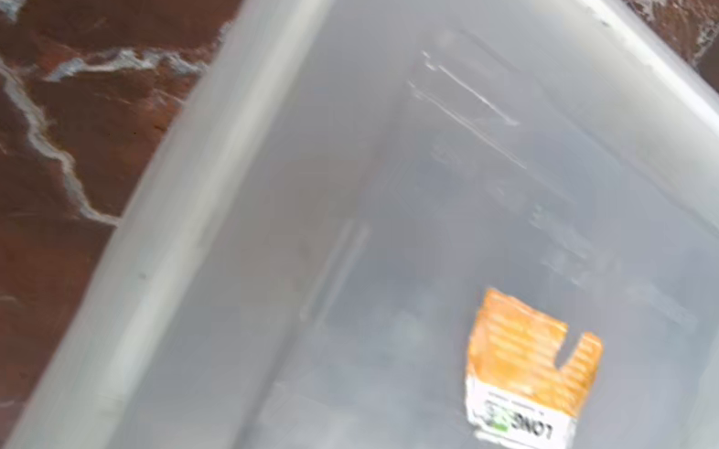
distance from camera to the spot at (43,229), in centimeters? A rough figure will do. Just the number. 18
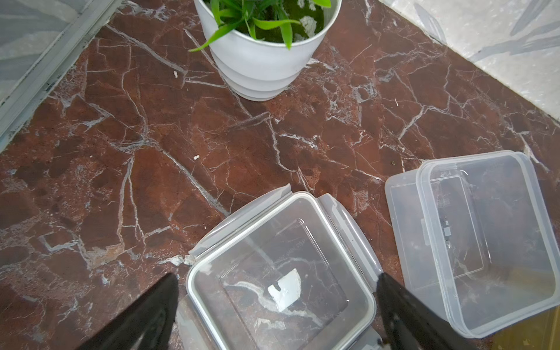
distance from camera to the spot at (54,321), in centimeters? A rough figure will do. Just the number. 18
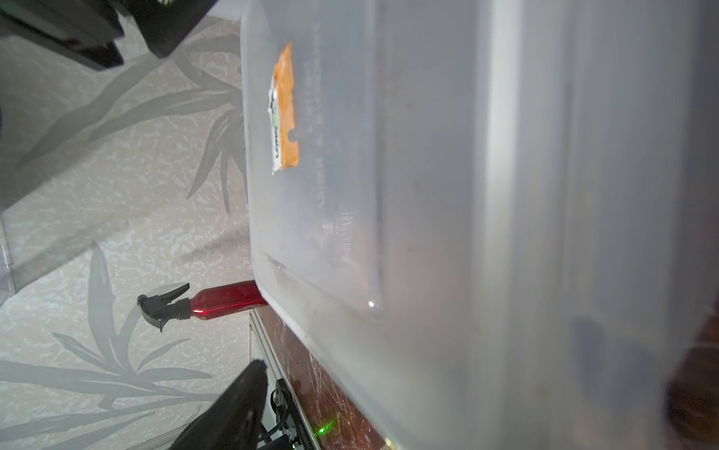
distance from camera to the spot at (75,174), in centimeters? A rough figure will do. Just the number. 38
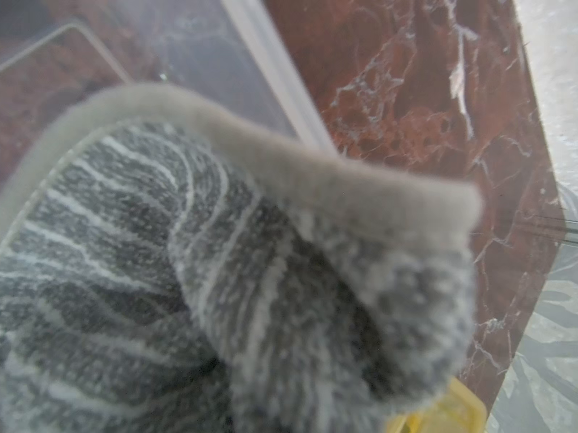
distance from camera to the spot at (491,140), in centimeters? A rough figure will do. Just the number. 25
